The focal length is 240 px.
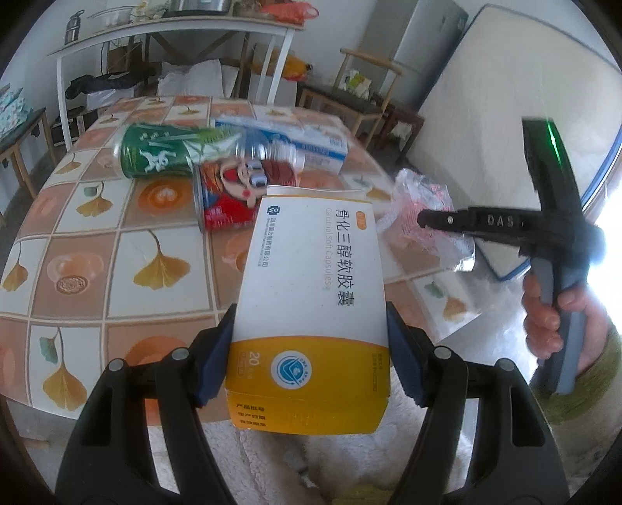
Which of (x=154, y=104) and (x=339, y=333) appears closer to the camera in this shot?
(x=339, y=333)

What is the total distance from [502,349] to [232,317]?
1.32 m

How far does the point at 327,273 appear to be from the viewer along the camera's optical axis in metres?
0.11

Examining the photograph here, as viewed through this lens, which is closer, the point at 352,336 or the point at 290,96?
the point at 352,336

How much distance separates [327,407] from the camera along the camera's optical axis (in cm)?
7.8

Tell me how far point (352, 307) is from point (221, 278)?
12.7 cm

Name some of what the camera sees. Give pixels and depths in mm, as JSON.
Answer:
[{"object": "capsule box", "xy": [311, 311], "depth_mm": 102}]

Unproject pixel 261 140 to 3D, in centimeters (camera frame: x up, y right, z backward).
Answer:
(12.0, -5.7, -24.4)

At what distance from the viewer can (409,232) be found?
0.22m

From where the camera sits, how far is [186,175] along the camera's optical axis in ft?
0.79

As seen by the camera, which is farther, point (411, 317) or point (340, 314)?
point (411, 317)

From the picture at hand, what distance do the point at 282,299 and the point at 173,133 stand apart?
22.8 centimetres

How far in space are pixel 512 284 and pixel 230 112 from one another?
6.049 feet

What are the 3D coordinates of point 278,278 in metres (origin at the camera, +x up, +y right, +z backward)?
(-0.015, -0.016, -0.112)

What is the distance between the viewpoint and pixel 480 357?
2.524 feet

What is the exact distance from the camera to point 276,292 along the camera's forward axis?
10.7 cm

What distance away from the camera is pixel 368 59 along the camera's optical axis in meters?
1.10

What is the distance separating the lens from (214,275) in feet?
0.62
